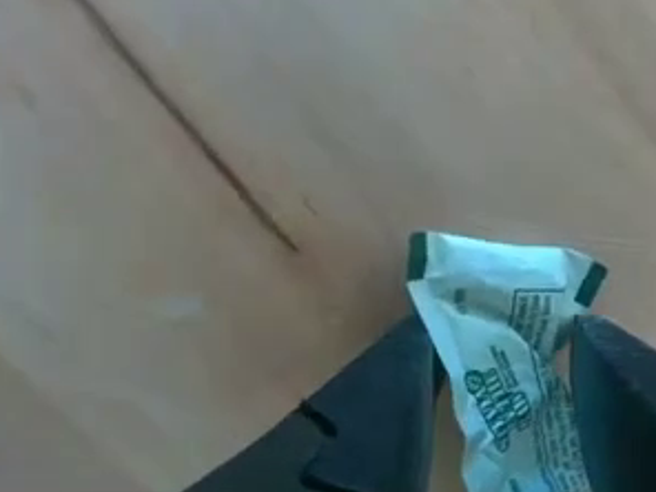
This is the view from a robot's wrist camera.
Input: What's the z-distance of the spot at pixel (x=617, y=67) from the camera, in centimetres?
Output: Approximately 9.6 centimetres.
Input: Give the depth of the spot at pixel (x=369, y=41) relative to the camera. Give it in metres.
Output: Approximately 0.095 metres.
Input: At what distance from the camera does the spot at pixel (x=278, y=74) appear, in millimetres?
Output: Approximately 96 millimetres.
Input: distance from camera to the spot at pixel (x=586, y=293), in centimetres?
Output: Approximately 10.0 centimetres.
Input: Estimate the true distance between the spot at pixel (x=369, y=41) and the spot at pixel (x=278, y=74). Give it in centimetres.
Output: Approximately 1.3 centimetres.
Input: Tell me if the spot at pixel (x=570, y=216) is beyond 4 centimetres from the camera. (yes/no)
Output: Yes.
